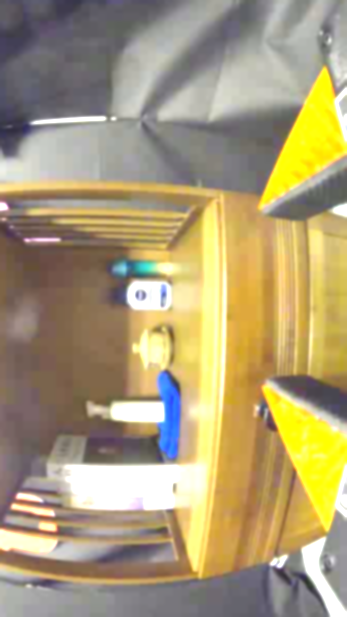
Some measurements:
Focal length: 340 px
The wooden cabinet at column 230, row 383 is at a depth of 397 mm.
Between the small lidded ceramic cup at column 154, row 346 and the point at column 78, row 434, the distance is 295 mm.
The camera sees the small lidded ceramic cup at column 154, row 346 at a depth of 658 mm.
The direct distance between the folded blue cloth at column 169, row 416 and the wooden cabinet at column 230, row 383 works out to 243 mm.
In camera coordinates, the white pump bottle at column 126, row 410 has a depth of 681 mm.
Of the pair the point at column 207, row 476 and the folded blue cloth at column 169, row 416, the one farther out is the folded blue cloth at column 169, row 416.
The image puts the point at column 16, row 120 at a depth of 870 mm.
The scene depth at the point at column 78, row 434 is 699 mm.
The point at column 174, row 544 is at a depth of 467 mm.
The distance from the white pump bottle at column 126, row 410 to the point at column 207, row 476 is 322 mm.
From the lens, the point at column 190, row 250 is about 548 mm away.
